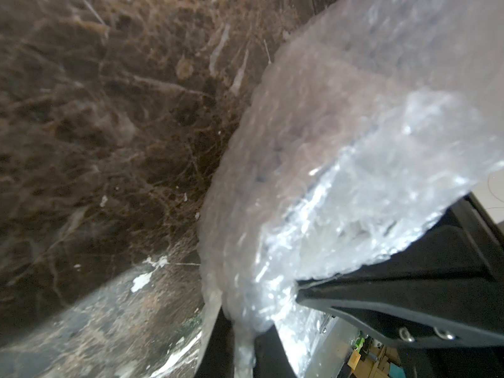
Aiming the tool tip at the bubble wrap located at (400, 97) without moving forward requires 3.7 cm to the right and 8.3 cm up.
